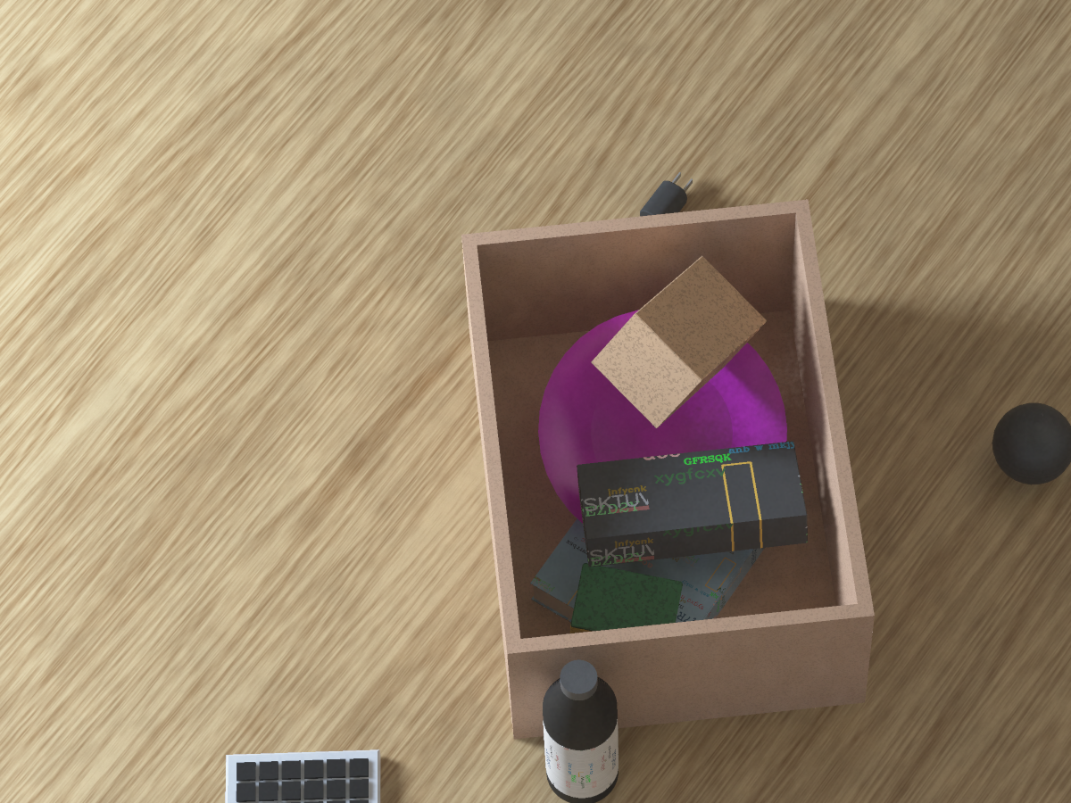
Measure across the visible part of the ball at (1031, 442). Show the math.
Physical span ≈ 6.9 cm
Endpoints: (1031, 403), (1031, 484)
Span in pixels = 484 − 403 = 81 px
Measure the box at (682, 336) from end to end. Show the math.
Physical span ≈ 13.5 cm
Endpoints: (623, 394), (733, 287)
Span in pixels = √((733 − 623)² + (394 − 287)²) = 153 px
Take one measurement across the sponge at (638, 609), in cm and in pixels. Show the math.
Physical span ≈ 8.6 cm
Endpoints: (575, 597), (675, 616)
Span in pixels = √((675 − 575)² + (616 − 597)²) = 102 px
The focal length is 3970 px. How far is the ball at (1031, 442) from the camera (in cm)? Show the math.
Depth = focal length × physical span / span in pixels = 3970 × 6.9 / 81 = 338.2 cm
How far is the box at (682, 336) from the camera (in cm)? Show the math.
Depth = focal length × physical span / span in pixels = 3970 × 13.5 / 153 = 350.3 cm
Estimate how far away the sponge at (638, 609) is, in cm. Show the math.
Depth = focal length × physical span / span in pixels = 3970 × 8.6 / 102 = 334.7 cm
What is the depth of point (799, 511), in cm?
332.3
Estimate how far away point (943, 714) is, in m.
3.36
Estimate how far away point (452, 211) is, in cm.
361.8
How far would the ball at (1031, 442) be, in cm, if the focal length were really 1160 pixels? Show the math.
Depth = focal length × physical span / span in pixels = 1160 × 6.9 / 81 = 98.8 cm
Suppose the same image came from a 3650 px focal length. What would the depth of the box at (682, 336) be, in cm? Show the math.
Depth = focal length × physical span / span in pixels = 3650 × 13.5 / 153 = 322.1 cm
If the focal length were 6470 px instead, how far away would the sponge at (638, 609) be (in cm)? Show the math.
Depth = focal length × physical span / span in pixels = 6470 × 8.6 / 102 = 545.5 cm
